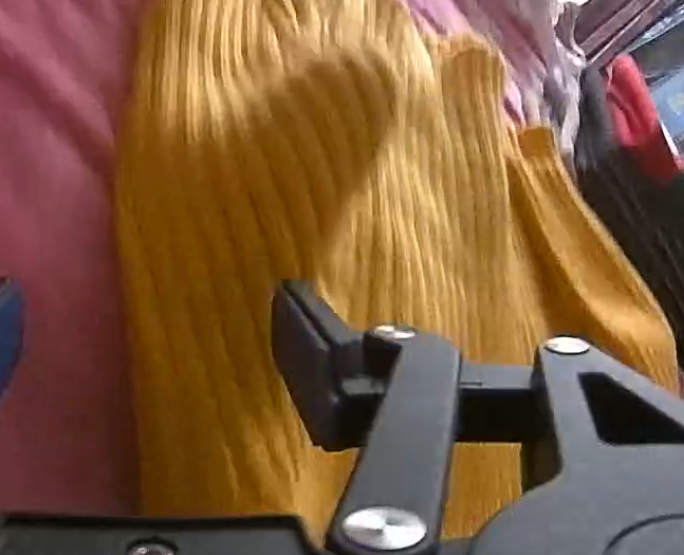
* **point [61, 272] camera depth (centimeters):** 19
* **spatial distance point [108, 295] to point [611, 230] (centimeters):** 50
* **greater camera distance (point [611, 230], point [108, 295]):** point [611, 230]
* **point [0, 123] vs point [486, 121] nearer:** point [0, 123]
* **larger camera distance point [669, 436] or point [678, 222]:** point [678, 222]
